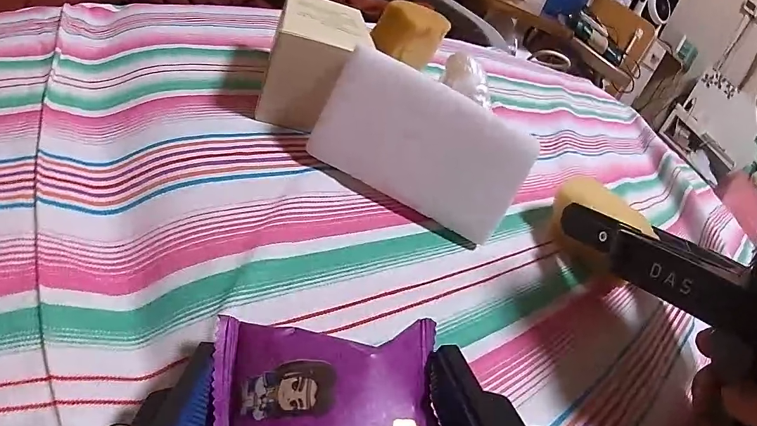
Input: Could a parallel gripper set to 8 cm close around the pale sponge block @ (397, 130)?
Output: Yes.
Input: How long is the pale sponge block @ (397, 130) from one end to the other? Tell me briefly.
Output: That's around 9.4 cm.
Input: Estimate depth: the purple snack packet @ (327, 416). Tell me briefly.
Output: 9.2 cm.
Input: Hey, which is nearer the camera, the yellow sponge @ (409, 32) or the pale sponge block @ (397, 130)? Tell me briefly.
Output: That's the pale sponge block.
